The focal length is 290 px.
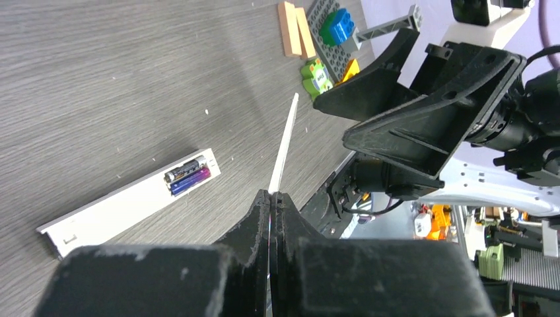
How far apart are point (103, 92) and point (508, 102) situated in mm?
352

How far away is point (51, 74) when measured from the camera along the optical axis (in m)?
0.213

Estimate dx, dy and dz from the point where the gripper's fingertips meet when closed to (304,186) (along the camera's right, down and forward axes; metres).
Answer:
(0.042, 0.024, 0.297)

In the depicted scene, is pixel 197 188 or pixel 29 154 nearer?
pixel 29 154

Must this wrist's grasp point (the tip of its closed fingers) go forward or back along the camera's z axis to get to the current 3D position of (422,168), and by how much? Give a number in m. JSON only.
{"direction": "forward", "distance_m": 0.079}

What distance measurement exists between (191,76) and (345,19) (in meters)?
0.299

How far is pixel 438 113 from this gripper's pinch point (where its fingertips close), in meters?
0.145

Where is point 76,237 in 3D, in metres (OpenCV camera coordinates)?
(-0.144, 0.056, 0.201)

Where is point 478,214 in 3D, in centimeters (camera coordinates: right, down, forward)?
(91.7, 25.4, 130.5)

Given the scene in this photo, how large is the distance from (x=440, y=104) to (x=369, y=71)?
96 mm

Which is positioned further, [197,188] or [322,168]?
[322,168]

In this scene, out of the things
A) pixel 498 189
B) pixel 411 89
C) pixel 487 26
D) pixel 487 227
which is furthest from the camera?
pixel 487 227

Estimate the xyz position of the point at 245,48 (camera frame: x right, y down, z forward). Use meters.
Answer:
(-0.045, -0.143, 0.366)

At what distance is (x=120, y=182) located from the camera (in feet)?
0.807

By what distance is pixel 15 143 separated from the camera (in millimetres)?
197

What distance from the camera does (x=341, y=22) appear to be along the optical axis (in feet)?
1.536

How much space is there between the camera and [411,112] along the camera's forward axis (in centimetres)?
20.5

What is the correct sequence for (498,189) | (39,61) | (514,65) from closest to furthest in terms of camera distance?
(514,65) < (39,61) < (498,189)

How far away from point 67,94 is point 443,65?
31.7cm

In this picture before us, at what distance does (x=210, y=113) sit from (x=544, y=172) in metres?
0.347

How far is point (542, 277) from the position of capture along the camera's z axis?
3794mm

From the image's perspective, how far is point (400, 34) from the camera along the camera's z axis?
0.280 metres

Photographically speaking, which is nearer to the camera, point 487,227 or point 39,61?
point 39,61

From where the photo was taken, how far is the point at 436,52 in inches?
10.24

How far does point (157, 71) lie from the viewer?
27.6 centimetres

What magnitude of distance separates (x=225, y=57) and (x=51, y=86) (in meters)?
0.180

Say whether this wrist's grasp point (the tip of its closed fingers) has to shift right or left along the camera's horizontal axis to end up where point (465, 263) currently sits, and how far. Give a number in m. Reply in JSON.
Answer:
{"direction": "right", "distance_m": 0.025}
